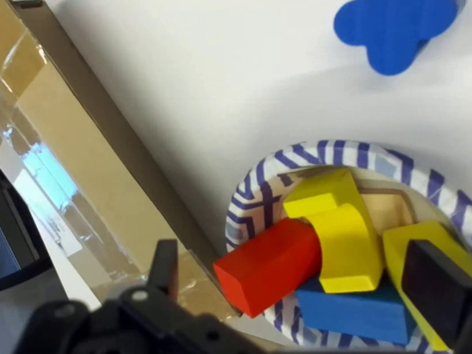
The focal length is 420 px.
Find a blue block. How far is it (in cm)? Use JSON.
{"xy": [356, 314], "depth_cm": 22.6}
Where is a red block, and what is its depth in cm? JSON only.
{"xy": [270, 265], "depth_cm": 23.1}
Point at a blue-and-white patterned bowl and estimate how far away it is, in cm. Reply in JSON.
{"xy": [338, 151], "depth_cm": 19.6}
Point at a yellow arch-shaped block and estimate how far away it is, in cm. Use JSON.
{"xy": [350, 251], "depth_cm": 22.8}
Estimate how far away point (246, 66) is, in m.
0.245
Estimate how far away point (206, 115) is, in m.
0.277
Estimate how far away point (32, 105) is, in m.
0.265
